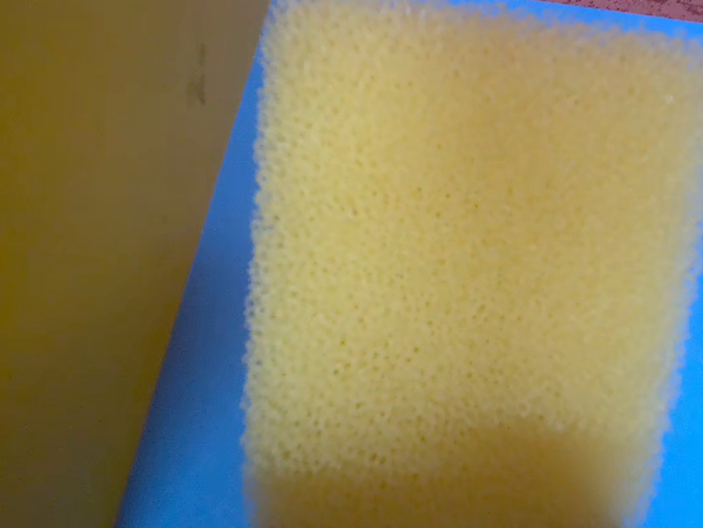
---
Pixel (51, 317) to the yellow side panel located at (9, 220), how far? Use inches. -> Roughly 0.7 inches
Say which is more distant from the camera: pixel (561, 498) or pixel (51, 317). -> Pixel (51, 317)
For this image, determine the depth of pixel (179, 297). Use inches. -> Roughly 5.0 inches
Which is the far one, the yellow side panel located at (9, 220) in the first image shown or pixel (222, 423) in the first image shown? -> Pixel (222, 423) in the first image shown
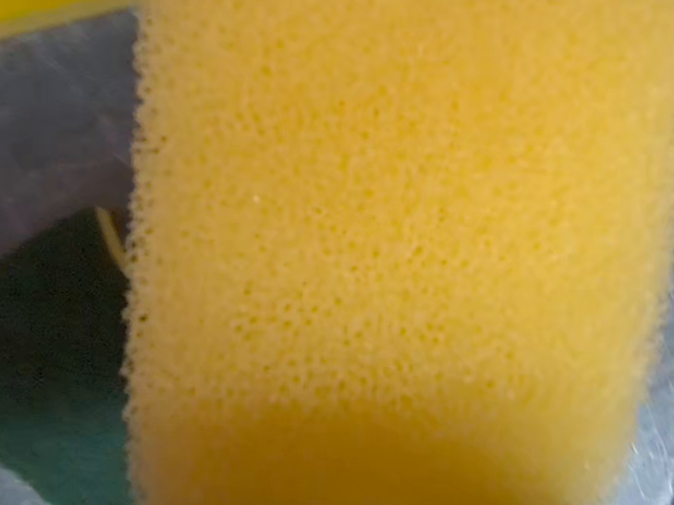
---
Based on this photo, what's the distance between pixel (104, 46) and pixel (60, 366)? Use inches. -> Roughly 4.4 inches
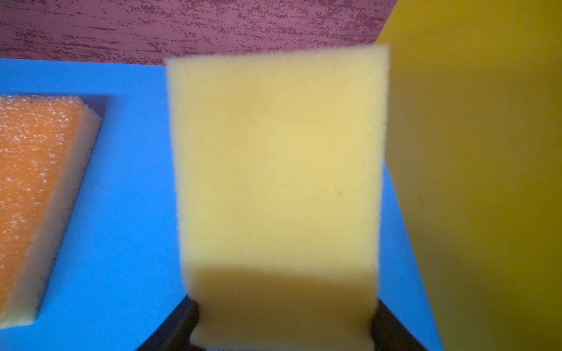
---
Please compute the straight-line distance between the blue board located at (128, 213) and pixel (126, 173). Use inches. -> Roughly 1.0 inches
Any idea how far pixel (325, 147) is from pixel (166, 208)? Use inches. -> Roughly 4.2 inches
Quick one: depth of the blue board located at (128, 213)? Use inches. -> Roughly 4.6 inches
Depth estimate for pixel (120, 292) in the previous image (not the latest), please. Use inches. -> Roughly 7.1 inches
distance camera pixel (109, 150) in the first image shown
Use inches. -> Roughly 3.9 inches
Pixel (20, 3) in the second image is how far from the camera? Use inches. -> Roughly 7.4 inches
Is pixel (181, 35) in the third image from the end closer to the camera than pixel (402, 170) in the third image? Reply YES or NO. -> YES
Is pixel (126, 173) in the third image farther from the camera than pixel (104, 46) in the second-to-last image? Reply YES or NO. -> NO
